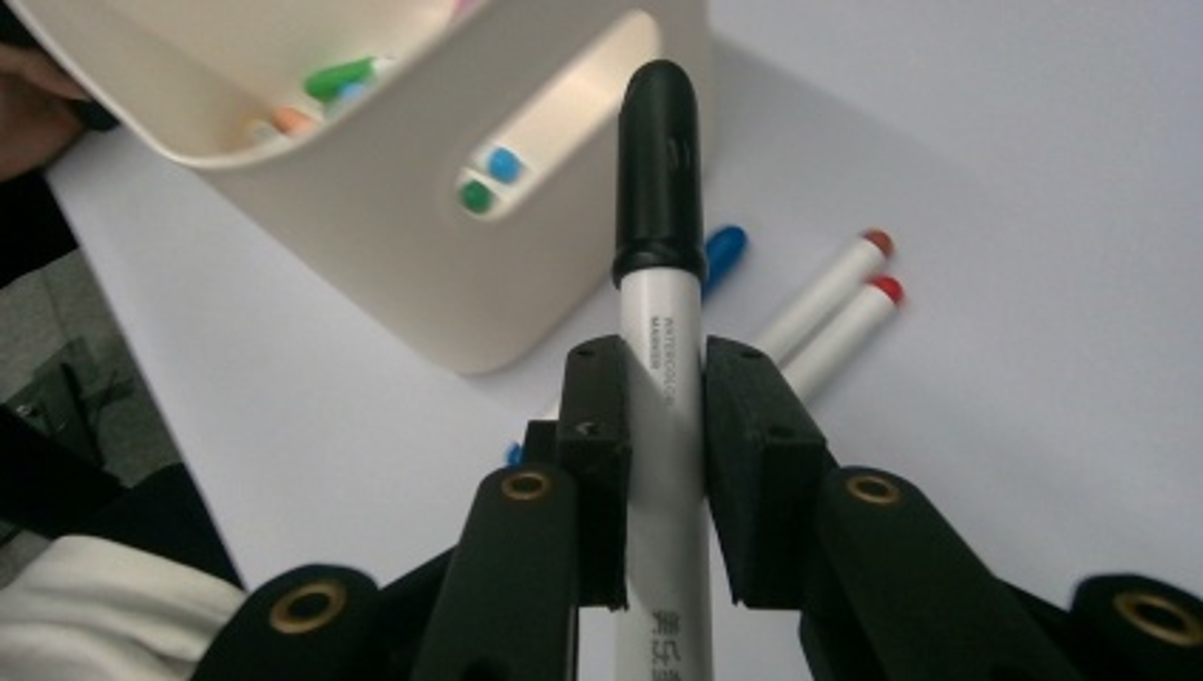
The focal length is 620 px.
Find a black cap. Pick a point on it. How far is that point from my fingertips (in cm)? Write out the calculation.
Where the fingertips would meet: pixel (649, 376), depth ≈ 11.2 cm
Black cap: pixel (659, 214), depth ≈ 10.4 cm
Forward = object depth − fingertip depth = 10.4 − 11.2 = -0.8 cm
Right of the fingertips ≈ 0.1 cm
Down from the fingertips ≈ -2.8 cm
Total distance = √(forward² + right² + down²) = √((-0.8)² + 0.1² + (-2.8)²) = 2.9 cm
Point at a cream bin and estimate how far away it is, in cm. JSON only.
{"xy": [429, 270], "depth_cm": 19.0}
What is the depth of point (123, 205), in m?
0.378
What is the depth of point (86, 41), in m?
0.249
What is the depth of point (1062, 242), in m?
0.239
